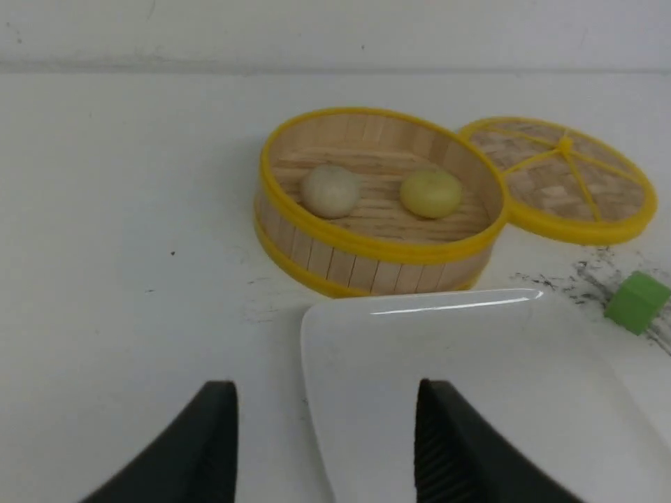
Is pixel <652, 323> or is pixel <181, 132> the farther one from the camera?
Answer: Pixel <181, 132>
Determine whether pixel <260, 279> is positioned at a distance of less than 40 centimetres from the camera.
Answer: No
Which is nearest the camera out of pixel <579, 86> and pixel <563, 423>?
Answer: Pixel <563, 423>
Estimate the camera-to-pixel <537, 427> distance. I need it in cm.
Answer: 45.5 centimetres
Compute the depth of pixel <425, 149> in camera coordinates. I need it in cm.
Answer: 65.5 centimetres
